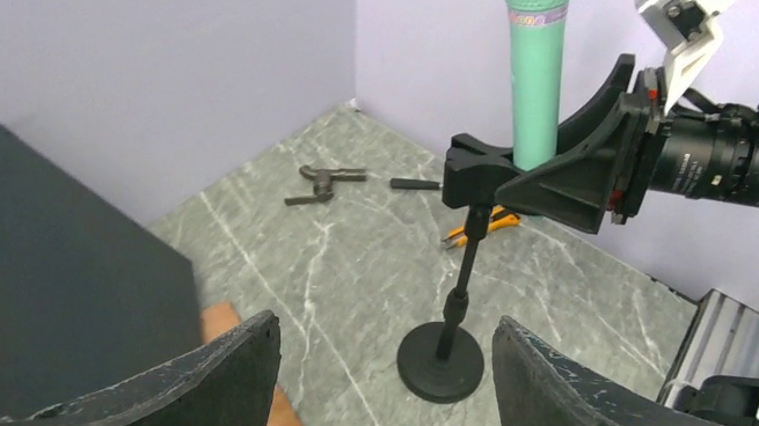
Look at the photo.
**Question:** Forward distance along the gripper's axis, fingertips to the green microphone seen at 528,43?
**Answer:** Close to 22.5 cm.

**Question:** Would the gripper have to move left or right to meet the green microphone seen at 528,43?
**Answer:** Right!

